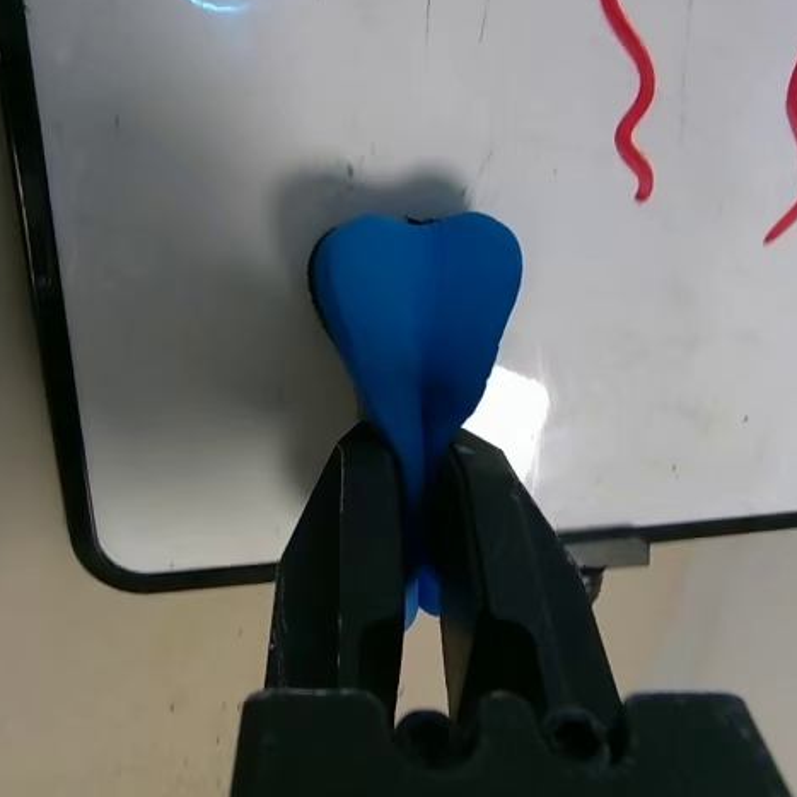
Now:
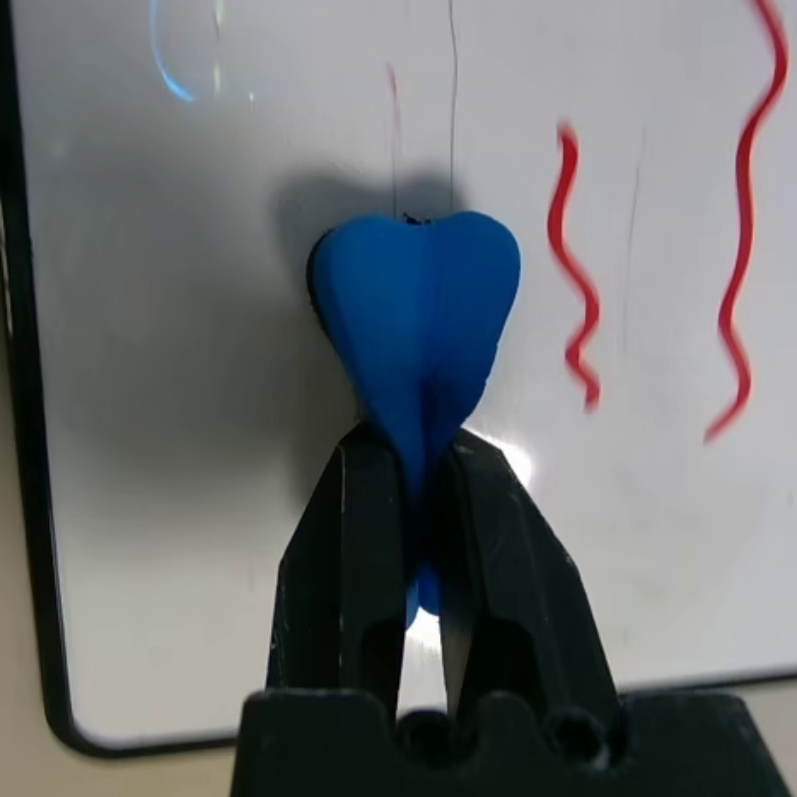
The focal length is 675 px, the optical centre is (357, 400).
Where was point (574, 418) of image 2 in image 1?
[623, 211]
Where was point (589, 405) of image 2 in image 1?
[641, 195]
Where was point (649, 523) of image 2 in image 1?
[703, 335]
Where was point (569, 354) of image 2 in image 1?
[621, 138]
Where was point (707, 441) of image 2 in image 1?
[767, 242]
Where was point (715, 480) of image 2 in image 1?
[776, 288]
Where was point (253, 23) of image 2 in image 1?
out of view
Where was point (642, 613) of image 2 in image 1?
[693, 437]
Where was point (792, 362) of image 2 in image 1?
out of view
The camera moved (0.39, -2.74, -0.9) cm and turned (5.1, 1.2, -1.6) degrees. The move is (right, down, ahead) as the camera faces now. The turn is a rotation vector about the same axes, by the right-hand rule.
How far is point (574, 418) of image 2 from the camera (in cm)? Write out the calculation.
In image 1: (623, 211)
Lens distortion: small
With the camera's turn undone = (623, 211) rotated by (-5.1, -1.2, 1.6) degrees = (606, 283)
Parallax in y = 283 - 418 = -135 px
Pixels from centre = 283 - 400 = -117 px
Depth = (focal length × move down - pixels from centre × move ahead) / parallax = (675 × (-2.74) - (-117) × (-0.9)) / (-135) = (-1849.5 - 105.3) / (-135) = -1954.8 / (-135) = 14.5 cm
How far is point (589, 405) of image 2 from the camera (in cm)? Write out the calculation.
In image 1: (641, 195)
Lens distortion: small
With the camera's turn undone = (641, 195) rotated by (-5.1, -1.2, 1.6) degrees = (623, 268)
Parallax in y = 268 - 405 = -137 px
Pixels from centre = 268 - 400 = -132 px
Depth = (focal length × move down - pixels from centre × move ahead) / parallax = (675 × (-2.74) - (-132) × (-0.9)) / (-137) = (-1849.5 - 118.8) / (-137) = -1968.3 / (-137) = 14.4 cm
